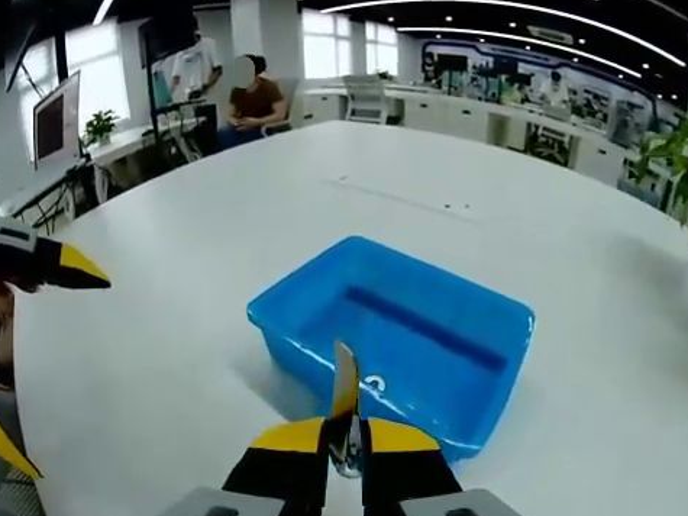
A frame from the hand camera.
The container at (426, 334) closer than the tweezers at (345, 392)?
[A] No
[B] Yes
[A] No
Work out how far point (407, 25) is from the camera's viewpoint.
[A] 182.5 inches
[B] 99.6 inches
[A] 182.5 inches
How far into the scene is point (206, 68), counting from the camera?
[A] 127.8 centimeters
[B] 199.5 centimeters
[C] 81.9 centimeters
[B] 199.5 centimeters
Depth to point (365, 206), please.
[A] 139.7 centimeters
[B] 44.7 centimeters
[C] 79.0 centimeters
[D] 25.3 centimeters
[B] 44.7 centimeters
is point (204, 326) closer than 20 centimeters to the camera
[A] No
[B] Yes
[A] No
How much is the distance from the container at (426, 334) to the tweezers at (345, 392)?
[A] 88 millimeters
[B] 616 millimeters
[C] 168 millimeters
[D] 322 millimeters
[C] 168 millimeters
